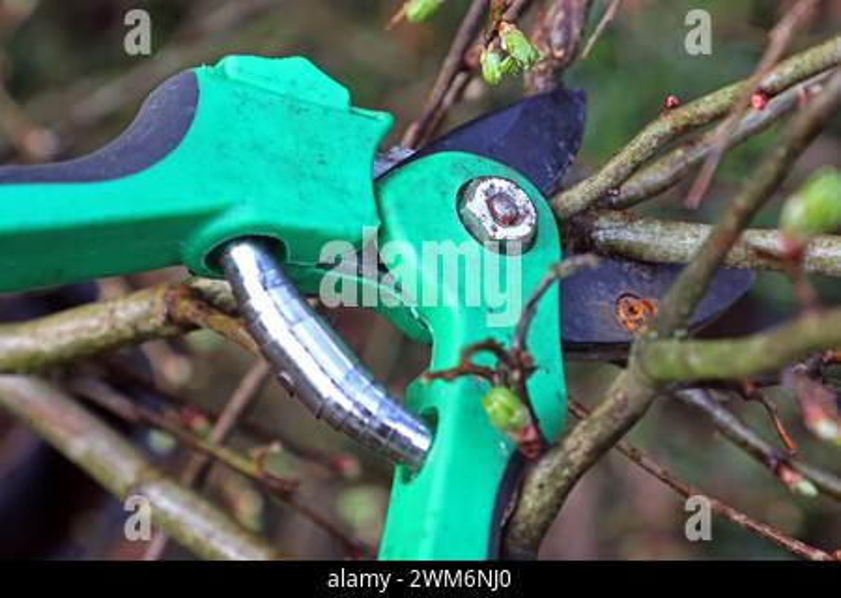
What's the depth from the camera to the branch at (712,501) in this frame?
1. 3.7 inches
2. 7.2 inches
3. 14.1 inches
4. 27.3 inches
3. 14.1 inches

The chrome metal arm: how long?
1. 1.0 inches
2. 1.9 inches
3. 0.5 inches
2. 1.9 inches

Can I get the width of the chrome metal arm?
0.4 inches.

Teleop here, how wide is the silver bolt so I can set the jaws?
0.6 inches.

